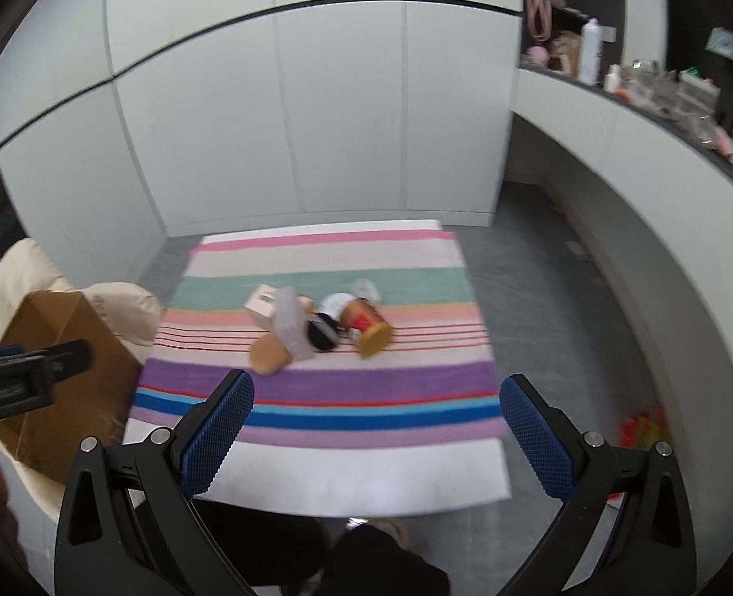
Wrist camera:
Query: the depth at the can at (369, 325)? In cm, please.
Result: Roughly 37.7 cm.
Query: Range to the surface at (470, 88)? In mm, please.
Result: Roughly 866 mm.
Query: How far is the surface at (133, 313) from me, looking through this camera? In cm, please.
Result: Roughly 43.2 cm.
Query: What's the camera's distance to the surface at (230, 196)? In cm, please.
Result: Roughly 126.9 cm.
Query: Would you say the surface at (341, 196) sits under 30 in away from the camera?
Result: No.
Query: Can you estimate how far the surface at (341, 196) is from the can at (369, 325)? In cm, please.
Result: Roughly 103.2 cm.
